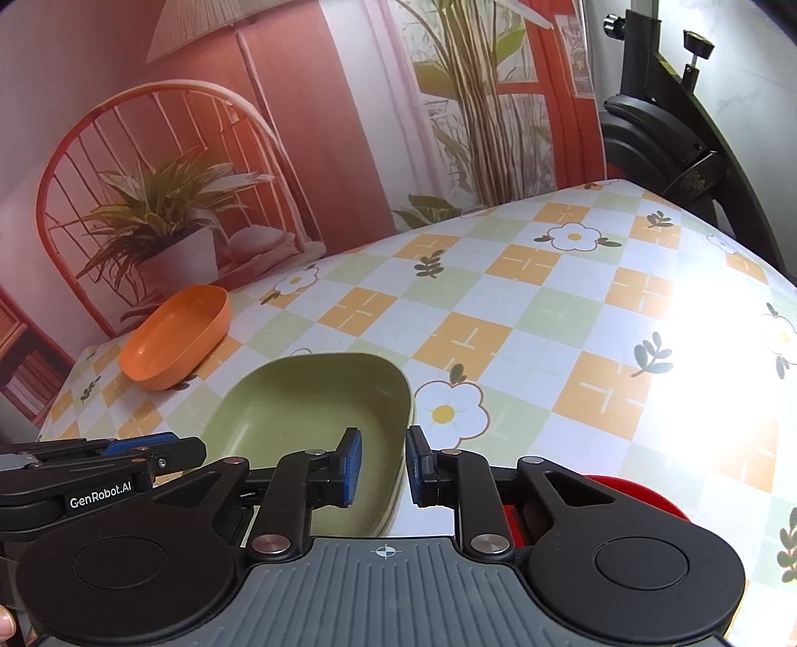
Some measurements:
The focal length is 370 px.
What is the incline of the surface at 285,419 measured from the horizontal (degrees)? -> around 12 deg
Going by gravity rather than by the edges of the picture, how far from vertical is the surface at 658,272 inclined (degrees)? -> around 90 deg
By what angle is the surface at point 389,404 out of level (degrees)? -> around 45 deg
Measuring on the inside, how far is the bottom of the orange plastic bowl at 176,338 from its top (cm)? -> around 2.7 centimeters
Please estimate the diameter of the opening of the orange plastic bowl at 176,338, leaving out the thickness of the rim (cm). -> around 14.8 centimeters
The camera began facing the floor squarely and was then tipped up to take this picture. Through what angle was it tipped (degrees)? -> around 51 deg
